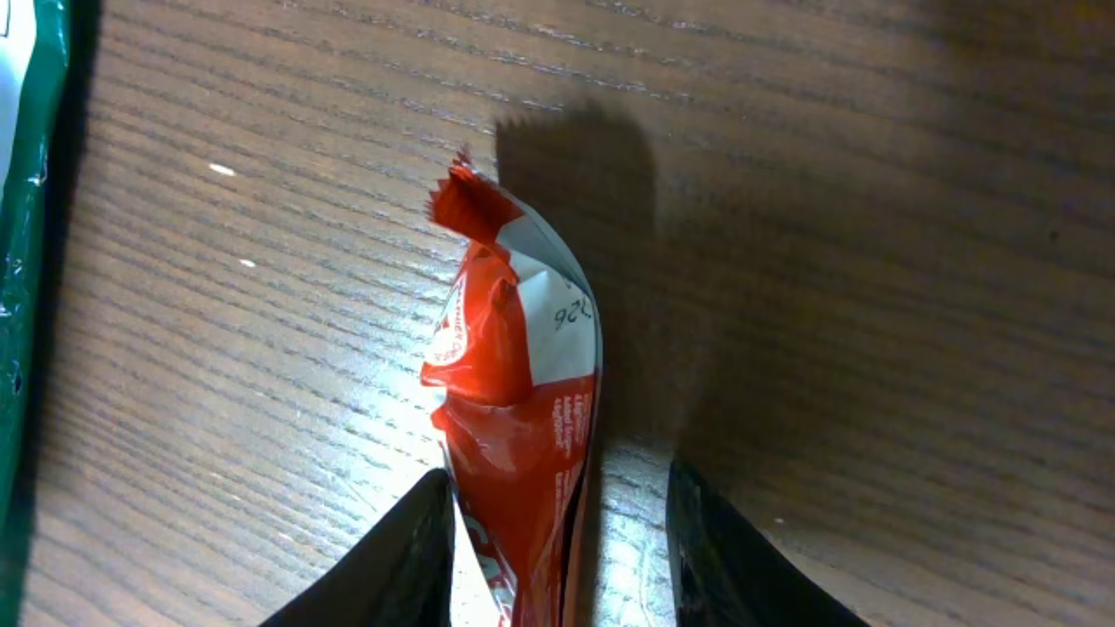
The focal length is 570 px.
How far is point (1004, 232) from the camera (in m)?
0.078
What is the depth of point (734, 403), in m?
0.092
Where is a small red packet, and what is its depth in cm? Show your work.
Pixel: (513, 354)
Opposite edges: (438, 388), (597, 396)
Span in pixels = √((597 - 438)² + (396 - 388)²) = 159 px
Physical span ≈ 2.2 cm
Distance = focal length × physical span / span in pixels = 570 × 2.2 / 159 = 7.9 cm
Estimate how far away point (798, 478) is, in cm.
9.2
